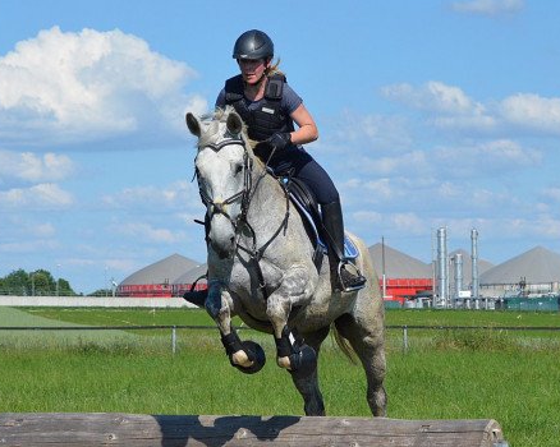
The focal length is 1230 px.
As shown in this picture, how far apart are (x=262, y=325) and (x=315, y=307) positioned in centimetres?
56

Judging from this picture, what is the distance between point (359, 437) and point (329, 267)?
195cm

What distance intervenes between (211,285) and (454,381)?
1260 centimetres

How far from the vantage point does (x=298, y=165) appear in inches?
419

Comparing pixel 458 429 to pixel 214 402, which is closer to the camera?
pixel 458 429

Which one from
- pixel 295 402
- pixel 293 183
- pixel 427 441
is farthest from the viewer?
pixel 295 402

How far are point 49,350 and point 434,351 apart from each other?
379 inches

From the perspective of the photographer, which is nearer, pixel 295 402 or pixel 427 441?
pixel 427 441

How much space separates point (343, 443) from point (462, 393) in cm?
1043

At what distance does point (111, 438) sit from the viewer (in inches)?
378

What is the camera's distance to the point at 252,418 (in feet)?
31.1

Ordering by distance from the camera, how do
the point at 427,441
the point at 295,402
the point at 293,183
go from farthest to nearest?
the point at 295,402, the point at 293,183, the point at 427,441

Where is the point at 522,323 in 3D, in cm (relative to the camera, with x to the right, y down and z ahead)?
(1338, 554, 6768)

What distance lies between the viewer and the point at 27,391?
19959mm

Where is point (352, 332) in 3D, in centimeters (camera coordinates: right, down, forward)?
(72, 109, 1223)

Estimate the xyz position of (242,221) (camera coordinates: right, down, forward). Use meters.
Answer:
(-0.29, -0.01, 9.36)

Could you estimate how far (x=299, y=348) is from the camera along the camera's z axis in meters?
9.48

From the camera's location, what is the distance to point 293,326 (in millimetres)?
10096

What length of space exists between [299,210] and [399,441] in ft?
7.38

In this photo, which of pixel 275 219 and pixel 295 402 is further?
pixel 295 402

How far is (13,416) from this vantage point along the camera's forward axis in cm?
1015

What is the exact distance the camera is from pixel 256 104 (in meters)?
10.1

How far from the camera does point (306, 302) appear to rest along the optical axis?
9.69m
